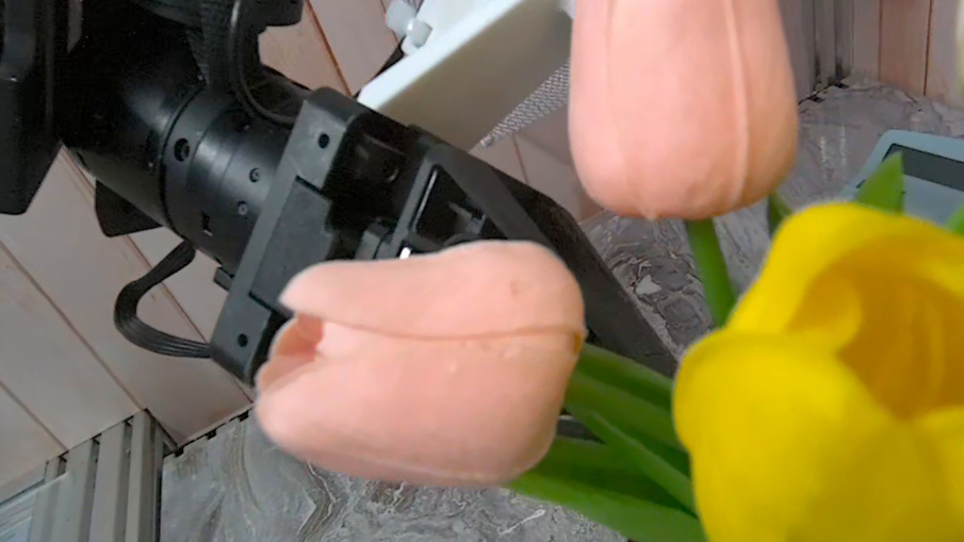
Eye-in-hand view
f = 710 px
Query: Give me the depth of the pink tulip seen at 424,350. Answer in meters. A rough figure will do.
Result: Roughly 0.09 meters from the viewpoint.
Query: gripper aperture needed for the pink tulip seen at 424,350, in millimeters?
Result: It measures about 39 millimeters.
